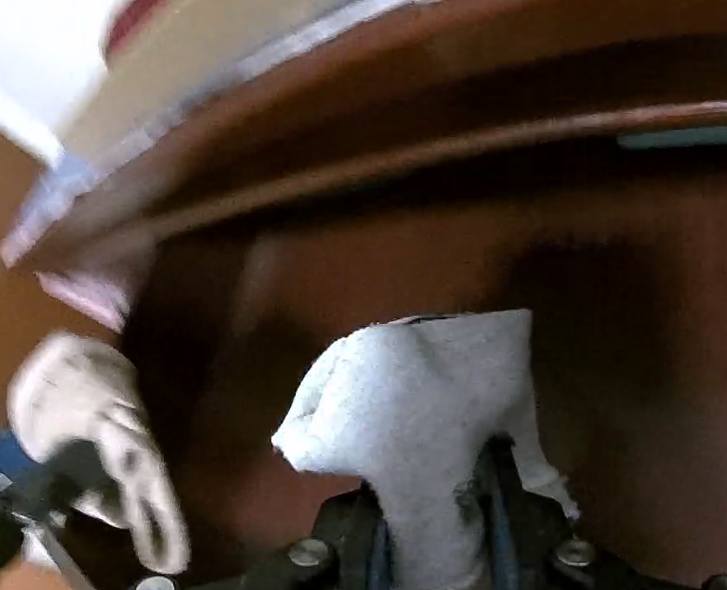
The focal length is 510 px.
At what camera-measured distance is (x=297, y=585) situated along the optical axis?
66 millimetres

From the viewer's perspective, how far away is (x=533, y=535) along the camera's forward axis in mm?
74

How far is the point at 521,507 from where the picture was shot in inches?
3.26

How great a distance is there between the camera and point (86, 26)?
2.873 feet

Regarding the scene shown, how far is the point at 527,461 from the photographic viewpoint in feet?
0.363

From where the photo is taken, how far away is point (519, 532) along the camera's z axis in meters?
0.076

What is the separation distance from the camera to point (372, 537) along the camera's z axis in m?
0.081

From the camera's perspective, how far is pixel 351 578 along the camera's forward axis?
0.070 m
